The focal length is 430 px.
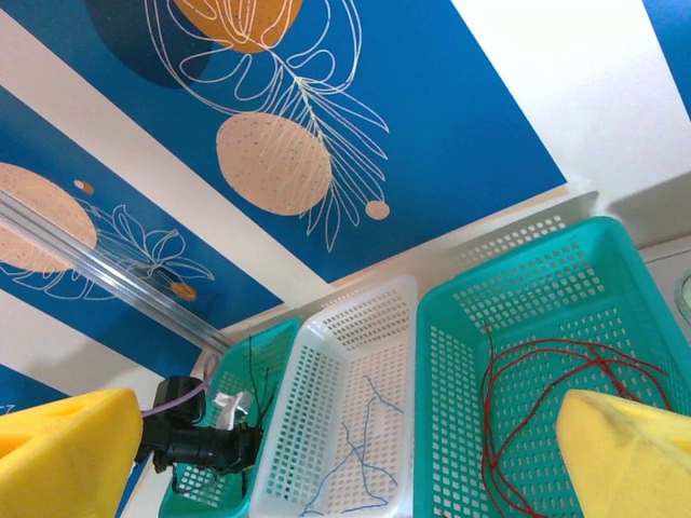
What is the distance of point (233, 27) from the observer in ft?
1.503

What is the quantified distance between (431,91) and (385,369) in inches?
17.26

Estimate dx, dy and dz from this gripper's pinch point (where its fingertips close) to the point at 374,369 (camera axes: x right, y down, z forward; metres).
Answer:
(0.051, 0.155, 0.628)

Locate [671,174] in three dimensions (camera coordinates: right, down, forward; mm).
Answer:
(364, -94, 466)

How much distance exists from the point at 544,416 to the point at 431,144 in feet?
1.119

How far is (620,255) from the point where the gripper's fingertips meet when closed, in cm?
44.1

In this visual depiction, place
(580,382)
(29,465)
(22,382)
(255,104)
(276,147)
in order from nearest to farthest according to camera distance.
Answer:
(29,465)
(580,382)
(255,104)
(276,147)
(22,382)

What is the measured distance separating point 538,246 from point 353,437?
395 millimetres

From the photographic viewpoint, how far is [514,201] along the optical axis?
1.775 ft

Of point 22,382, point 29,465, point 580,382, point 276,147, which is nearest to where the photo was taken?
point 29,465

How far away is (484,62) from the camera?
0.425 meters

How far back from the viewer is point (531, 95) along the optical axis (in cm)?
43.9

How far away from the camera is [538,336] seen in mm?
548

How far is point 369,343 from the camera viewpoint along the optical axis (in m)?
0.761

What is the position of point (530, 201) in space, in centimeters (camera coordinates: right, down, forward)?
(23.7, -7.3, 53.5)

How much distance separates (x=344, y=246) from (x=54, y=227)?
58.5 cm

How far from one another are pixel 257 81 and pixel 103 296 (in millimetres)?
615

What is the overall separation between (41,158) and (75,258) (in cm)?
22.6

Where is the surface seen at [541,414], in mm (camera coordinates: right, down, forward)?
(228, 179, 484)

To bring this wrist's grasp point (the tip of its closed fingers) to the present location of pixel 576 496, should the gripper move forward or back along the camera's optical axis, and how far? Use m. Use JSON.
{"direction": "forward", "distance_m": 0.316}

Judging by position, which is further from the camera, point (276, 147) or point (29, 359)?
point (29, 359)

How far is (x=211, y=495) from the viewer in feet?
2.554

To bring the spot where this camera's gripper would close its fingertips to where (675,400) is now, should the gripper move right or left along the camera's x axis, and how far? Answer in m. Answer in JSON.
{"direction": "right", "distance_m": 0.303}

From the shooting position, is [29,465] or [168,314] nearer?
[29,465]

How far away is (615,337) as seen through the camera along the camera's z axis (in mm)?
477

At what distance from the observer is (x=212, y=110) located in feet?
1.785
